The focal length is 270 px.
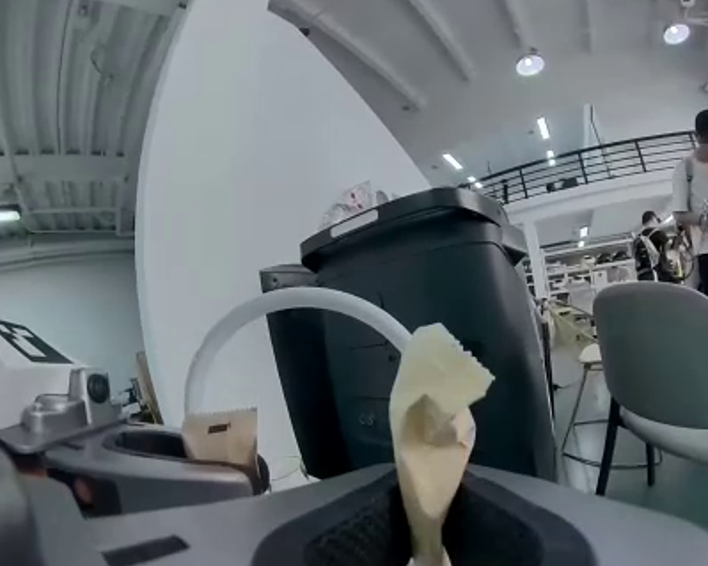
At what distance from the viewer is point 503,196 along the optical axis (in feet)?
16.95

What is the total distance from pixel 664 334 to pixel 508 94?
6.02m

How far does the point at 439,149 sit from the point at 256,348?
6.29 meters

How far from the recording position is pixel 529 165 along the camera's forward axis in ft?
15.55

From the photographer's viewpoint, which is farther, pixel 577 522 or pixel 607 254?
pixel 607 254

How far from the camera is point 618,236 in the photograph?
380.9cm

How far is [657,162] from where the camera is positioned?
8.916ft

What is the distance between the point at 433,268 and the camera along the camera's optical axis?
0.54 m

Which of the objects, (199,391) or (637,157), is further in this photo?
(637,157)

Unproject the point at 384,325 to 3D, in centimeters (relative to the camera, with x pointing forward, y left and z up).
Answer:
(19.3, -2.1, -3.1)

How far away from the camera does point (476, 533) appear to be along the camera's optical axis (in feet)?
0.18

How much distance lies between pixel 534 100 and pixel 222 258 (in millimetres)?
6222

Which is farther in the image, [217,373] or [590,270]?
[590,270]

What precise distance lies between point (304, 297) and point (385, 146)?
9.822 ft

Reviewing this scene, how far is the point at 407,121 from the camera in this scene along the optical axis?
5325 millimetres

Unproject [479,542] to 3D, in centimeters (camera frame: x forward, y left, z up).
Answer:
(5.4, -3.4, -8.1)

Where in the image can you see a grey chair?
[696, 371]

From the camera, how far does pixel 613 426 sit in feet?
1.49
